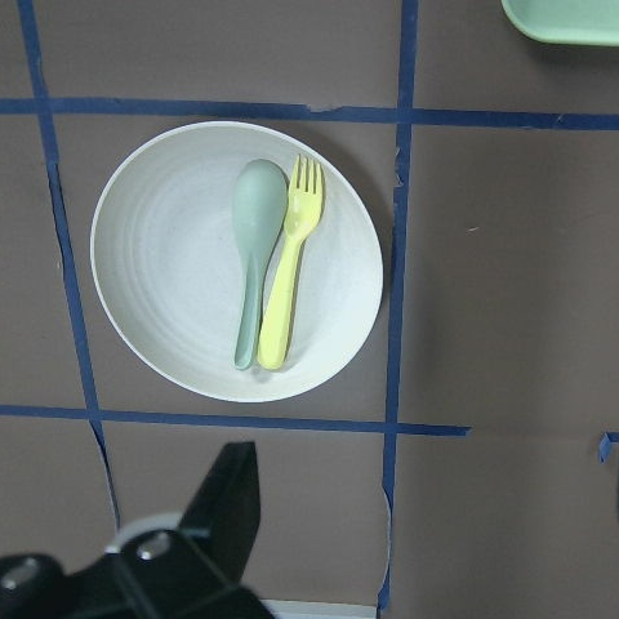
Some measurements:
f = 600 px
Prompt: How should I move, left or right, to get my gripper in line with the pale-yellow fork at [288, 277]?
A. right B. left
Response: B

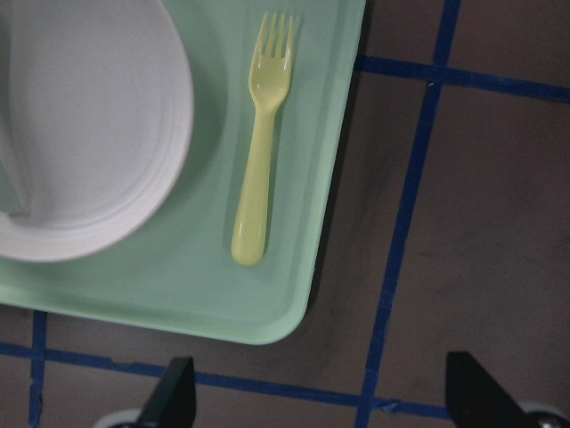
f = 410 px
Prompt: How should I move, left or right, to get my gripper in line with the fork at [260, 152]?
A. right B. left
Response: B

